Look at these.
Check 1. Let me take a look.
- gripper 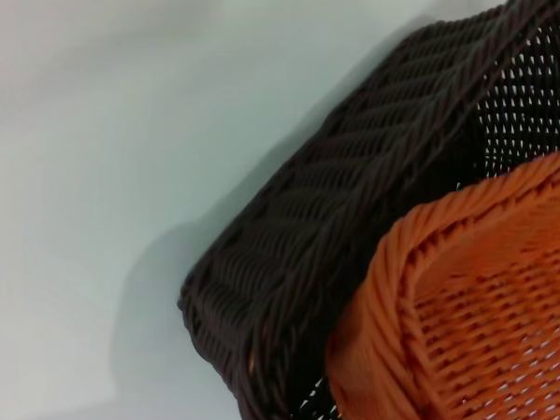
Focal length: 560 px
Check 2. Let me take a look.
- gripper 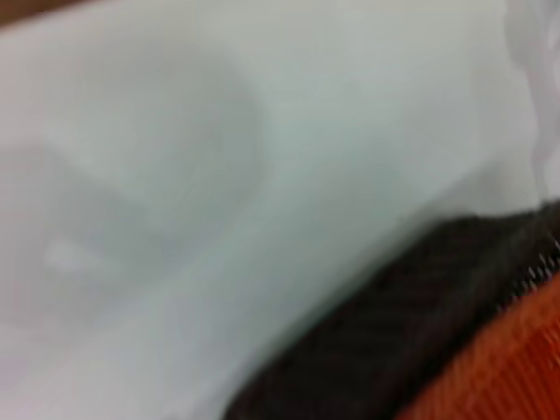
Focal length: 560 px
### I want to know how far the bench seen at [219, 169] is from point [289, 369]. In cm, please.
The bench seen at [219, 169] and point [289, 369] sit about 11.0 centimeters from each other.

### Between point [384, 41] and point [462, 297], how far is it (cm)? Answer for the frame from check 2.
The distance from point [462, 297] to point [384, 41] is 15.4 centimeters.

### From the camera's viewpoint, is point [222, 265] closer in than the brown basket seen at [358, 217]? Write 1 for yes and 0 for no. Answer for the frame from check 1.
0

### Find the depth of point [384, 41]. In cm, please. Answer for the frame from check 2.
The z-distance from the camera to point [384, 41] is 32.5 centimeters.

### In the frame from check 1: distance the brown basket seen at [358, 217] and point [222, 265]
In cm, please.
The estimated distance from point [222, 265] to the brown basket seen at [358, 217] is 7.8 centimeters.

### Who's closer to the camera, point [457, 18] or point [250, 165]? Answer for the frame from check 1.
Between point [250, 165] and point [457, 18], the nearer to the camera turns out to be point [250, 165].

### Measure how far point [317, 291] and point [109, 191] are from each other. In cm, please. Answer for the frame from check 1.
Between point [317, 291] and point [109, 191], the distance is 10.1 centimeters.

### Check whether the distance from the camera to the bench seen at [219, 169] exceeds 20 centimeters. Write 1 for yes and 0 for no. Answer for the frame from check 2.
1

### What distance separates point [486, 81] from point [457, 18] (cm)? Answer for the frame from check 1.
The segment joining point [486, 81] and point [457, 18] has a length of 16.2 centimeters.

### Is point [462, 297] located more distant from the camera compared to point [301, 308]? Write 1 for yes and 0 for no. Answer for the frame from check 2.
0

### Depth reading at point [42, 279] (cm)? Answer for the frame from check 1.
The picture puts point [42, 279] at a depth of 22.9 centimeters.

